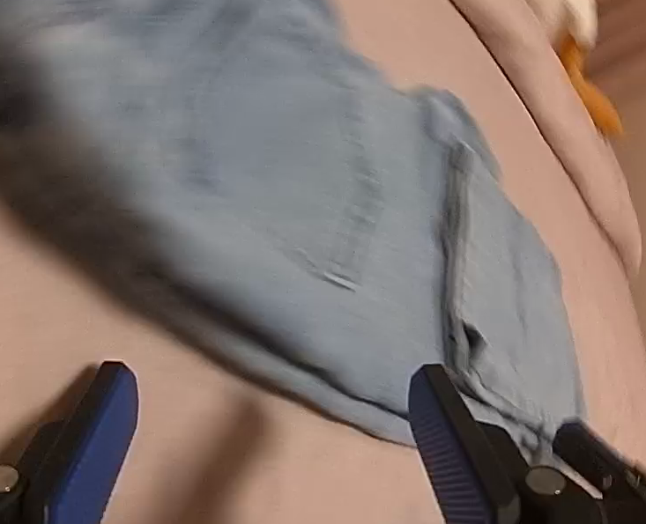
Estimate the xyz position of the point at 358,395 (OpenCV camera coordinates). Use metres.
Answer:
(0.013, 0.046, 0.185)

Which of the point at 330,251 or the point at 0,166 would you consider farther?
the point at 330,251

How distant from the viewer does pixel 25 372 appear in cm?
10.7

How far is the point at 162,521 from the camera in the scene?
12.1 cm

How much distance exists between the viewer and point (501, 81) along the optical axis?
25.03 inches

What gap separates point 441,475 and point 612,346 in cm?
62.9

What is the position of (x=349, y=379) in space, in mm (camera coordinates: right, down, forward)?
(9, 39, 178)

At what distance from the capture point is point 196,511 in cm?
13.0

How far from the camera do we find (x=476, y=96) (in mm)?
508

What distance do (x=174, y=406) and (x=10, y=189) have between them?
0.071m

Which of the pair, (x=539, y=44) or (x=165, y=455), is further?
(x=539, y=44)

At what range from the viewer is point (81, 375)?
4.66 inches

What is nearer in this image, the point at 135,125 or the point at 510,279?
the point at 135,125

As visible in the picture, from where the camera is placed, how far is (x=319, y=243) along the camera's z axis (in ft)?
0.584

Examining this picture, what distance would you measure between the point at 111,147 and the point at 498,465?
100mm

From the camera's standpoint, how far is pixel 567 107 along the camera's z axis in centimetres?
71.5

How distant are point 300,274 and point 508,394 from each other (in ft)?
0.539
